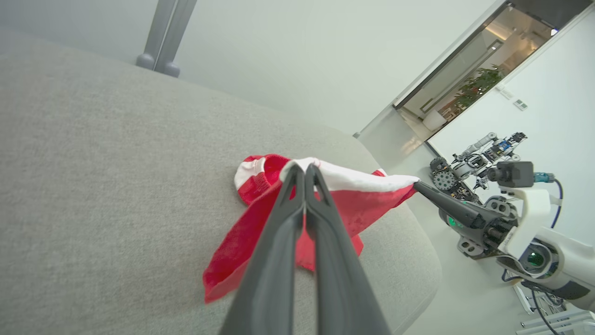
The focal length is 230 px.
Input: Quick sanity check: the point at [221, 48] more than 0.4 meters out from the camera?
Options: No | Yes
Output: Yes
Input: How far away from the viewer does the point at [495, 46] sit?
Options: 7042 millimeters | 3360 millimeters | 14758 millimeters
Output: 3360 millimeters
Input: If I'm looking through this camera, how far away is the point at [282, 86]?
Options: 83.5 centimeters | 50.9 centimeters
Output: 83.5 centimeters
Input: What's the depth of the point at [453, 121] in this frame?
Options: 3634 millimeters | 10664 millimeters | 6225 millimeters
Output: 3634 millimeters
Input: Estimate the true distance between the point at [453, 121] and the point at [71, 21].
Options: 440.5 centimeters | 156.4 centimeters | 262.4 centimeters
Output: 440.5 centimeters
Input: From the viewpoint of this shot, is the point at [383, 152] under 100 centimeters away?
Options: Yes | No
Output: No
